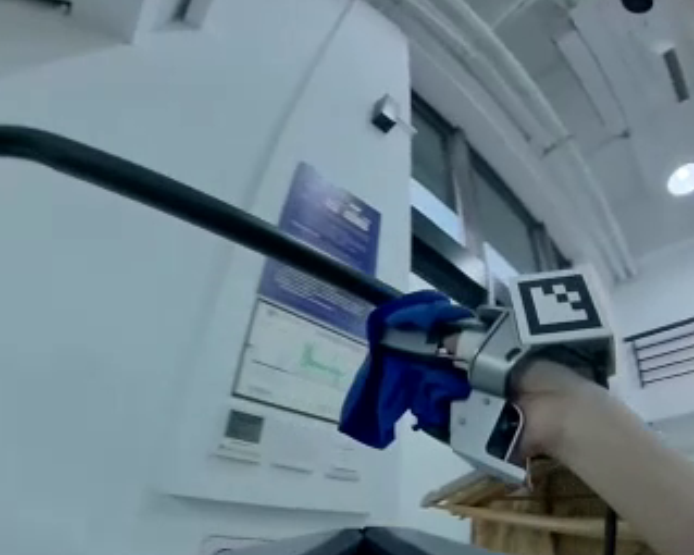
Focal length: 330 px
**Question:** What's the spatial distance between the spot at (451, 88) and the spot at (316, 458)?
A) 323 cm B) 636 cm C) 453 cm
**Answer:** A)

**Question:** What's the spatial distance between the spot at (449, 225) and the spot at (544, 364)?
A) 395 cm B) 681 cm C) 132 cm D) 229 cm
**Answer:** D)

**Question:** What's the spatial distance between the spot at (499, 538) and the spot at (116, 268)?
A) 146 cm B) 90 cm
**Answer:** B)

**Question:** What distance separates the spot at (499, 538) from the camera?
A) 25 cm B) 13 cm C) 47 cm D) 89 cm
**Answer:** C)

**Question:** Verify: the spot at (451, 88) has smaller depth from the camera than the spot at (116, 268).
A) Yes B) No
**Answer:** B)

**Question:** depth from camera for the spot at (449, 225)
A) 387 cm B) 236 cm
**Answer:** B)

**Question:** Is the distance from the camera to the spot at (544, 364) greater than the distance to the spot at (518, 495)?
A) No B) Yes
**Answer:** A)

